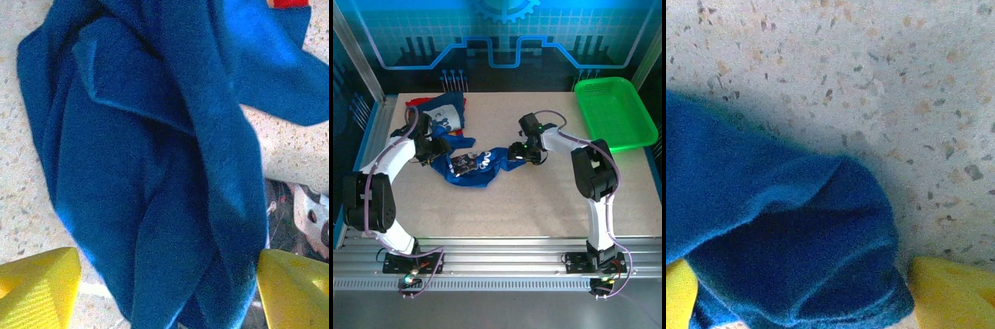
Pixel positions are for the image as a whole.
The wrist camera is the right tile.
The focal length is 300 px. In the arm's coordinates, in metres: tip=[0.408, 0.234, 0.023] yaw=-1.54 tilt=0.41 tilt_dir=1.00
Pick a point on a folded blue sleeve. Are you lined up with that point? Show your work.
Folded blue sleeve: at (804, 256)
Spot straight below the gripper: (801, 270)
Offset right in the image ≈ 0.003 m
Offset up in the image ≈ 0.010 m
Image right, in the arm's axes = (cos(yaw), sin(yaw)) = (cos(-1.54), sin(-1.54)) = (0.031, -1.000)
Image up, in the arm's axes = (-sin(yaw), cos(yaw)) = (1.000, 0.031)
Move = offset right × image right + offset up × image up = 0.003 × (0.031, -1.000) + 0.010 × (1.000, 0.031) = (0.010, -0.003) m
Target = tip + move = (0.408, 0.234) + (0.010, -0.003) = (0.418, 0.231) m
Length of the move = √(0.010² + (-0.003)²) = 0.010 m
Lined up (within 0.02 m)? 0.010 < 0.02, so yes
